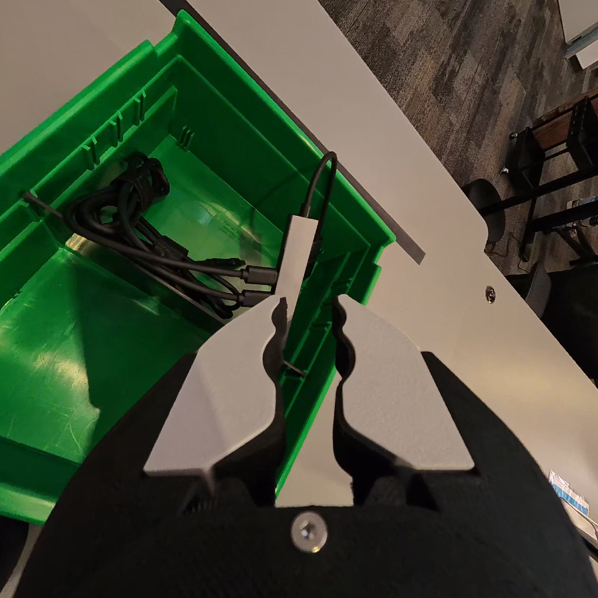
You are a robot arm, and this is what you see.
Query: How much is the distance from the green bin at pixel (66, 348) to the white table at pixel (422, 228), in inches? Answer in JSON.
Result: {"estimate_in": 17.3}
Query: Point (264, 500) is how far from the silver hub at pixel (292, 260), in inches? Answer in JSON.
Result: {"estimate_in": 6.3}
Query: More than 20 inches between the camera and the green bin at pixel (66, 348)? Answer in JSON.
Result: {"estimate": false}
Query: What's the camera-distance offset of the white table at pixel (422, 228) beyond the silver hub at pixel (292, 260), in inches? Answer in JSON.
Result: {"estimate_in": 9.2}
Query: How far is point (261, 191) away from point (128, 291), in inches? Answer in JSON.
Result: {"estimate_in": 5.7}
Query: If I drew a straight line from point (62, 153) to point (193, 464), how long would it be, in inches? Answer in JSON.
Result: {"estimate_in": 7.5}
